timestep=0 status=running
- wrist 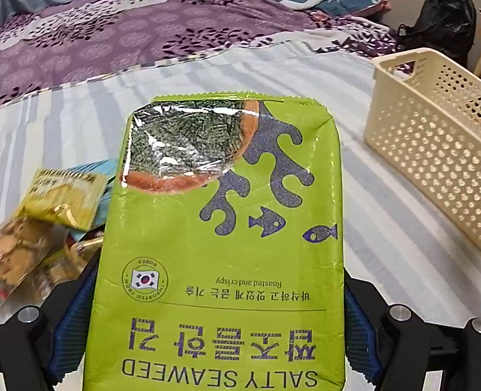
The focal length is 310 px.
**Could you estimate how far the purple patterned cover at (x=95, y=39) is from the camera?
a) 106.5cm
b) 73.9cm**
b

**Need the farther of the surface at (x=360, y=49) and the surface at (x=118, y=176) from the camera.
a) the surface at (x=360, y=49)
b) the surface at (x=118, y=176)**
a

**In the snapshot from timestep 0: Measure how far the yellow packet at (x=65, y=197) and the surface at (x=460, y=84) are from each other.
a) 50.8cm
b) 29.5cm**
a

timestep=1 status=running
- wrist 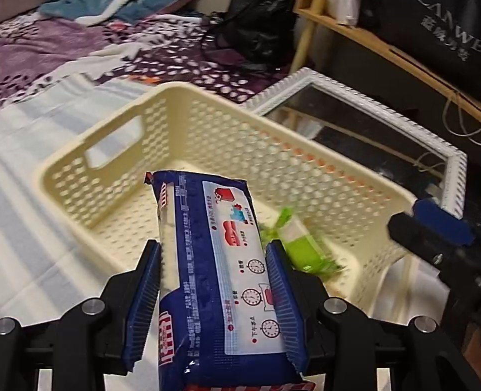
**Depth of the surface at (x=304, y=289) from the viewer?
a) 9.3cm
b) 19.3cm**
a

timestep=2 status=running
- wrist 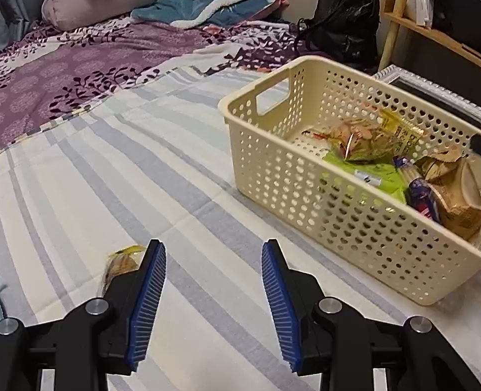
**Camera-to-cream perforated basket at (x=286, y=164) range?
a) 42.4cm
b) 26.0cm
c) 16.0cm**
b

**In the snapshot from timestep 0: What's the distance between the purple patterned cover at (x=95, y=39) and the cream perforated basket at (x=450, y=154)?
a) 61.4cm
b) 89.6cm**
b

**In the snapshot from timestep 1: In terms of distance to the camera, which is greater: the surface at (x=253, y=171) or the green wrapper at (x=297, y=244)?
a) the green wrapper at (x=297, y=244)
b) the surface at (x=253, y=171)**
b

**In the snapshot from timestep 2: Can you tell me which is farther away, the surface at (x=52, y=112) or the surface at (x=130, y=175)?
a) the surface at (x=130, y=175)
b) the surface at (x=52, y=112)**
b

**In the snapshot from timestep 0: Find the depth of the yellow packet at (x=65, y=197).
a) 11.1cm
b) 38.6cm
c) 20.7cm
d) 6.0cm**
c

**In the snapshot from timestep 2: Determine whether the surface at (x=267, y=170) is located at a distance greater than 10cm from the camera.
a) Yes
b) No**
a

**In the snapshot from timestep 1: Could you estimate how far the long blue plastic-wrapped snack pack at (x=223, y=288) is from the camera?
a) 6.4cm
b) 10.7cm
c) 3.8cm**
b

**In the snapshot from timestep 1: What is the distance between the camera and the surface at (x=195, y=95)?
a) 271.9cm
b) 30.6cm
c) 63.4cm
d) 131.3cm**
b

